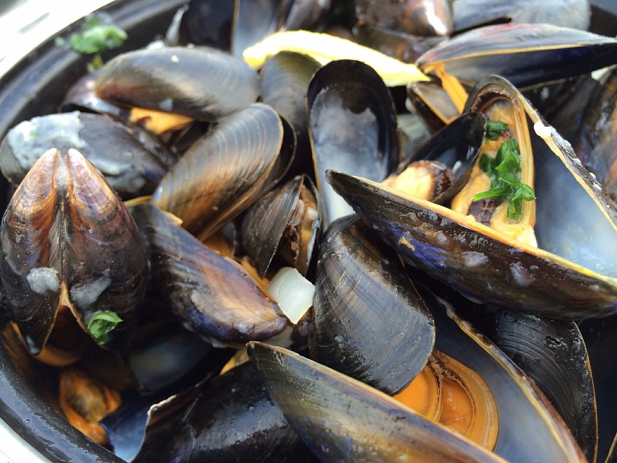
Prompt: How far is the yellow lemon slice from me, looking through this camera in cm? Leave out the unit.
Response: 18.9

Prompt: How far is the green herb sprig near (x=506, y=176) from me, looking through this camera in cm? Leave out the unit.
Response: 14.5

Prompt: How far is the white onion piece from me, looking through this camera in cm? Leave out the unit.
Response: 15.3

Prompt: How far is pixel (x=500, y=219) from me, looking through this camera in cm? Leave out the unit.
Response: 14.3

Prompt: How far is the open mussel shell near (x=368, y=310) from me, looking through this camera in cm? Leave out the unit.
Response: 12.8

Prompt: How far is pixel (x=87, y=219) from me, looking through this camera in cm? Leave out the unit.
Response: 13.5

